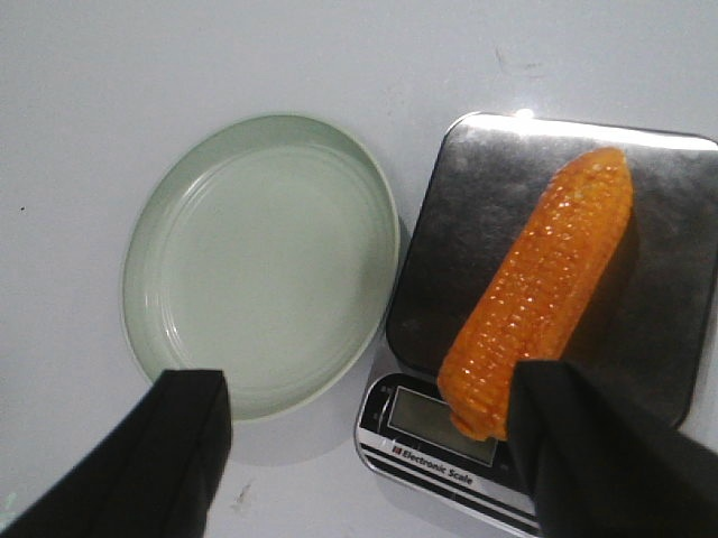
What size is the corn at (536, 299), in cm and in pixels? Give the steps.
Real span ≈ 13.3 cm
Edge pixels: (459, 428), (623, 156)
Apparent span = √((623 − 459)² + (428 − 156)²) = 318 px
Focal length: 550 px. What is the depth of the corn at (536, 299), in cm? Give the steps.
Depth = focal length × real span ÷ apparent span = 550 × 13.3 ÷ 318 = 23.0 cm
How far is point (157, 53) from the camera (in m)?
0.471
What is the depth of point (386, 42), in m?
0.383
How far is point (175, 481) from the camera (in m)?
0.073
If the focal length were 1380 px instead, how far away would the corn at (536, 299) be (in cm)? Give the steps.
Depth = focal length × real span ÷ apparent span = 1380 × 13.3 ÷ 318 = 57.7 cm
